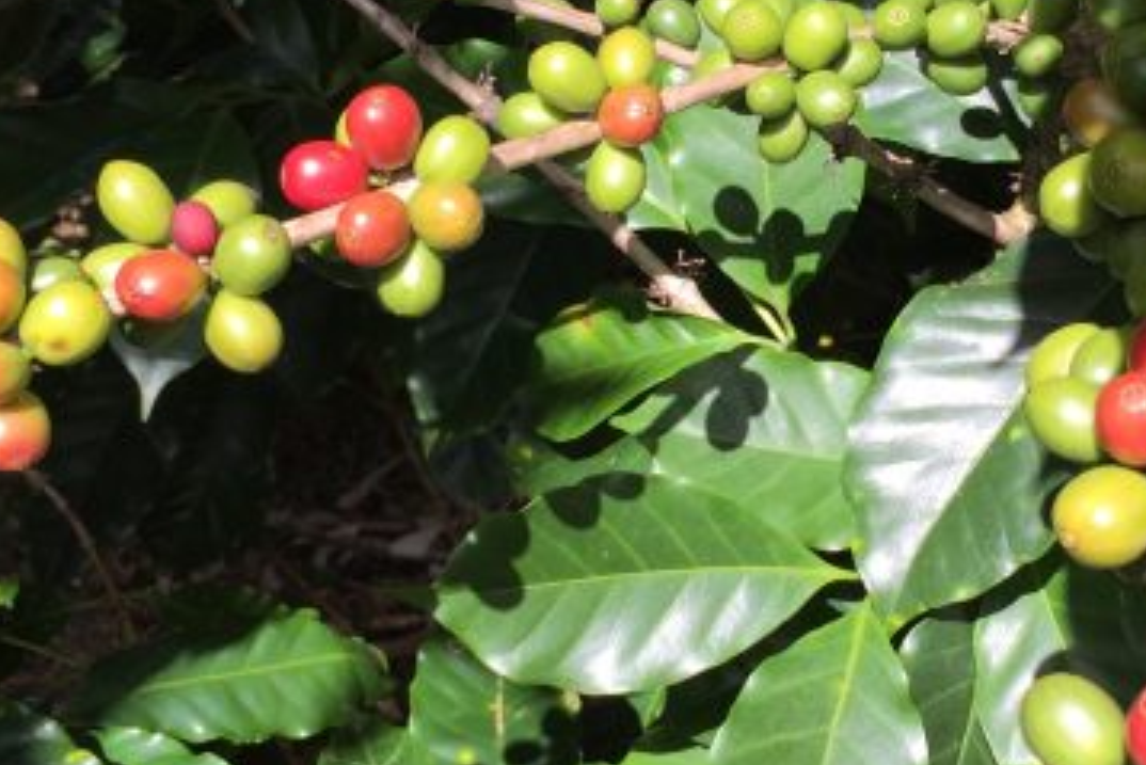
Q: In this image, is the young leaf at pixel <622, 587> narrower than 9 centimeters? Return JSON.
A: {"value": true}
